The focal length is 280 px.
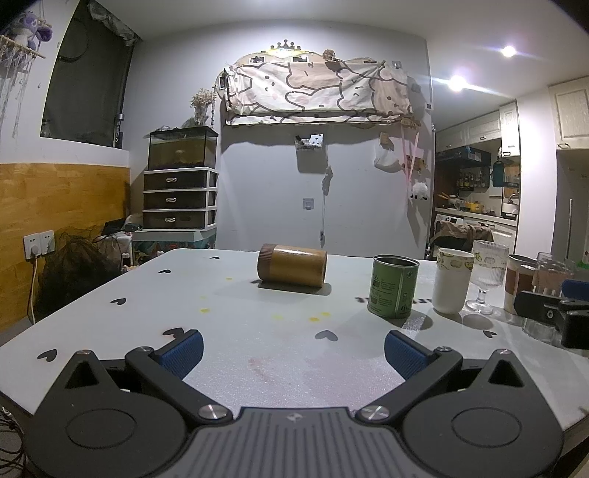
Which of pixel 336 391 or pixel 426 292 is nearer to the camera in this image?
pixel 336 391

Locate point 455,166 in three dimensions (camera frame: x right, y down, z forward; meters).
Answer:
(2.161, -1.361, 3.034)

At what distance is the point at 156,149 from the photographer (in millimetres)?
1090

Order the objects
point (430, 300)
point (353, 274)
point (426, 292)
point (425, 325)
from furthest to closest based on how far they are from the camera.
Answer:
point (353, 274)
point (426, 292)
point (430, 300)
point (425, 325)

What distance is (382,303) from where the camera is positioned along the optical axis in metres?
0.391

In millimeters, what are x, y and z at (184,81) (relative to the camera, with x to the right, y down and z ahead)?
(-593, -1019, 1158)

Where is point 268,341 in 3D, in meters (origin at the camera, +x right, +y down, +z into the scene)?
(-0.029, 0.086, 0.318)

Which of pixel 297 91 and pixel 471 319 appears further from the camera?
pixel 297 91

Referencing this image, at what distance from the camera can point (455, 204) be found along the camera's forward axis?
9.236 ft

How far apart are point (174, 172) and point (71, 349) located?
1.030 m

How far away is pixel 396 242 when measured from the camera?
136.1 cm

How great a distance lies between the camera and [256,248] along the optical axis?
1394 mm

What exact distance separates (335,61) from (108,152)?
1247mm

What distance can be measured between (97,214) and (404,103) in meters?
1.598

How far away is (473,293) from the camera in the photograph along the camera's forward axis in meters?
0.465

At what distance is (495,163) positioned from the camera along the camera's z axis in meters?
2.338

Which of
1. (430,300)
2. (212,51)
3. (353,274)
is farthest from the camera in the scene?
(212,51)

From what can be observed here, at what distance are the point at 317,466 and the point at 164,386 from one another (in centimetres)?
5.0

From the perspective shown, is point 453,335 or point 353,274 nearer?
point 453,335

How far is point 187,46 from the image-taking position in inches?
43.10

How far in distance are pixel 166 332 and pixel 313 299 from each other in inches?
9.48

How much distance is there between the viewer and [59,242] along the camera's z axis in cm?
77.1

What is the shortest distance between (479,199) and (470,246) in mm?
2060
